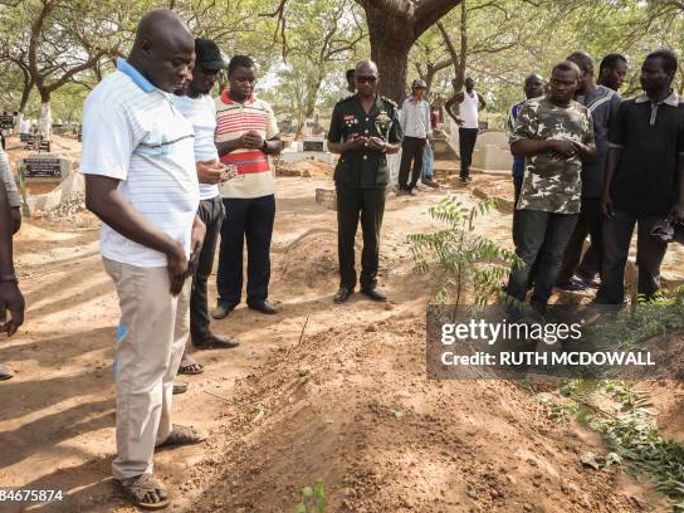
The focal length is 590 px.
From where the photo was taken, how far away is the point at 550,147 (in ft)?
12.1

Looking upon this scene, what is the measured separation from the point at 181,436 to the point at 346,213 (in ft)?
8.35

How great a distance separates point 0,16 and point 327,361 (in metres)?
21.5

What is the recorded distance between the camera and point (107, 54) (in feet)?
62.8

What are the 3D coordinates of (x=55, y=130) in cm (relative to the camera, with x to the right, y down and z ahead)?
(-2163, -956, 4526)

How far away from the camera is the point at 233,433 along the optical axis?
3153mm

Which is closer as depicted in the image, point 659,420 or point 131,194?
point 131,194

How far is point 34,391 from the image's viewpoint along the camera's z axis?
3600 millimetres

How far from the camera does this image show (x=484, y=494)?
2.27 m

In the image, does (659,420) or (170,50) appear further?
(659,420)

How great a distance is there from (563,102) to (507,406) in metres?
1.96

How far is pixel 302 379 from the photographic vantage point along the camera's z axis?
3390mm

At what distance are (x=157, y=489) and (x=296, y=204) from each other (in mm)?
7175

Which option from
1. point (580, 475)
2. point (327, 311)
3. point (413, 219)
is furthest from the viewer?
point (413, 219)

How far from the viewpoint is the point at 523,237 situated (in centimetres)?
387

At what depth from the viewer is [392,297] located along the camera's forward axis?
5.42 meters

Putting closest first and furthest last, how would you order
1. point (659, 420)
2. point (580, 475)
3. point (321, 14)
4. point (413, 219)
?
point (580, 475)
point (659, 420)
point (413, 219)
point (321, 14)

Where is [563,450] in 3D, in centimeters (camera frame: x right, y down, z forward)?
(109, 95, 288)

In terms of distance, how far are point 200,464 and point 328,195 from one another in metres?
6.73

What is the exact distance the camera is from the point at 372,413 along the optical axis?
264cm

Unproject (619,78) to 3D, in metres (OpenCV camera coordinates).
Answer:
(2.23, -1.43, 4.69)

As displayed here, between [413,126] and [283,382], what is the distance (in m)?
6.36

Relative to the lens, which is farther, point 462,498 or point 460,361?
point 460,361
